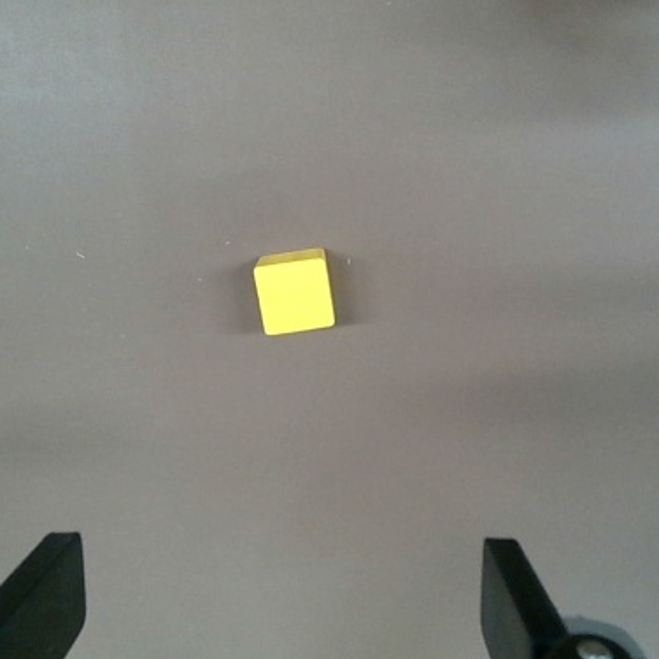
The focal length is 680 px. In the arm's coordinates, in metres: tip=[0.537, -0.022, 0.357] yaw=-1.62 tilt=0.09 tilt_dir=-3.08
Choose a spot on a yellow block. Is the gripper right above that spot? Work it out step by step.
Yellow block: at (291, 279)
Where the gripper would land: (308, 302)
Gap right in the image: about -0.011 m
Gap up in the image: about 0.016 m
Image right, in the arm's axes = (cos(yaw), sin(yaw)) = (cos(-1.62), sin(-1.62)) = (-0.049, -0.999)
Image up, in the arm's axes = (-sin(yaw), cos(yaw)) = (0.999, -0.049)
Move = gap right * image right + gap up * image up = -0.011 * (-0.049, -0.999) + 0.016 * (0.999, -0.049) = (0.017, 0.010) m
New position = tip + move = (0.537, -0.022) + (0.017, 0.010) = (0.554, -0.012) m
Length of the move = sqrt(0.017^2 + 0.010^2) = 0.01972 m
Lined up (within 0.02 m)? 0.01972 < 0.02, so yes
